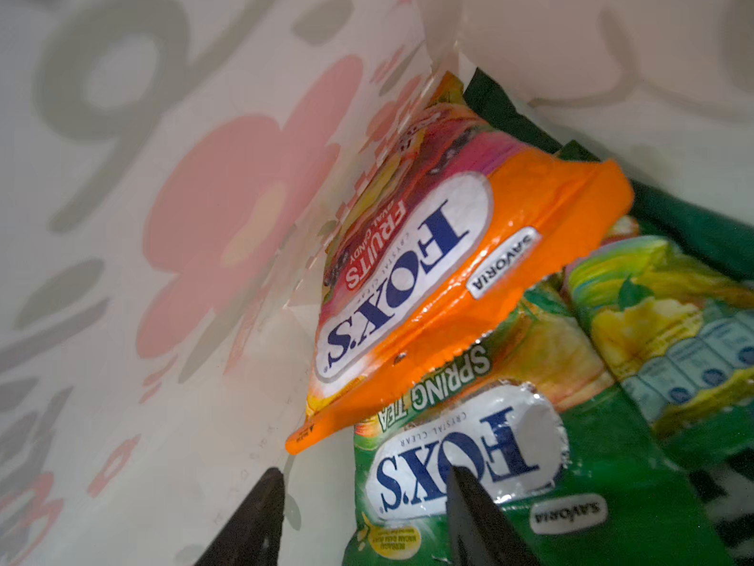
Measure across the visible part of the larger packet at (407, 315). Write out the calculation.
True span ≈ 14.2 cm
Edges: (314, 442), (532, 148)
Span in pixels = √((532 - 314)² + (442 - 148)²) = 366 px
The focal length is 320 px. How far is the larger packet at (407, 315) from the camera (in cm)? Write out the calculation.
Distance from the camera = focal length · true span / span in pixels = 320 · 14.2 / 366 = 12.4 cm
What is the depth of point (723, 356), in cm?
8.9
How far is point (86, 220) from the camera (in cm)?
6.2
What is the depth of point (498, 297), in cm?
10.6
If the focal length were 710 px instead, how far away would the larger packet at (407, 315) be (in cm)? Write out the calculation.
Distance from the camera = focal length · true span / span in pixels = 710 · 14.2 / 366 = 27.5 cm
